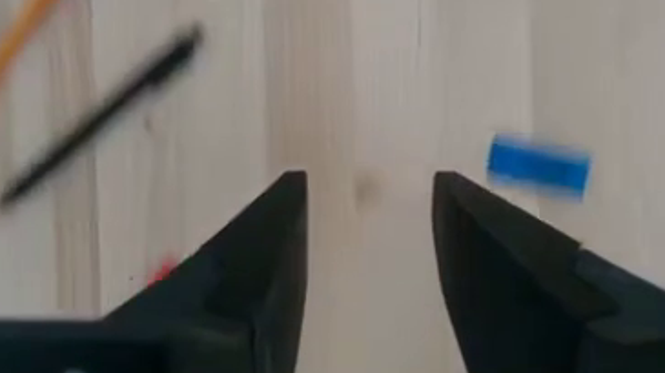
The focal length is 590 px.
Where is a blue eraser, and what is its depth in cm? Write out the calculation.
Pixel: (538, 164)
Edge pixels: (491, 155), (587, 175)
Apparent size = √((587 - 491)² + (175 - 155)²) = 98 px
Actual size ≈ 5.2 cm
Distance from the camera = focal length × actual size / apparent size = 590 × 5.2 / 98 = 31.3 cm
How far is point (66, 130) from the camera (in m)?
0.32
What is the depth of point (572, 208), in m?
0.31
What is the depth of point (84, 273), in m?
0.32
